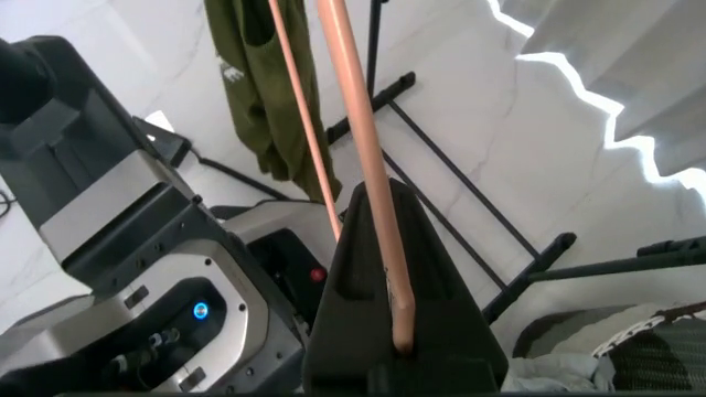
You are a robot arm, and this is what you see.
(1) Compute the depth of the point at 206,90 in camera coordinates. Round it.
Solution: 123 cm
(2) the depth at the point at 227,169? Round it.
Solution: 114 cm
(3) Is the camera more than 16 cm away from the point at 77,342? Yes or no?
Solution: yes
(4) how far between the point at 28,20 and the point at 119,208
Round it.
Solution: 153 cm
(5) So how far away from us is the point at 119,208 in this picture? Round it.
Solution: 38 cm
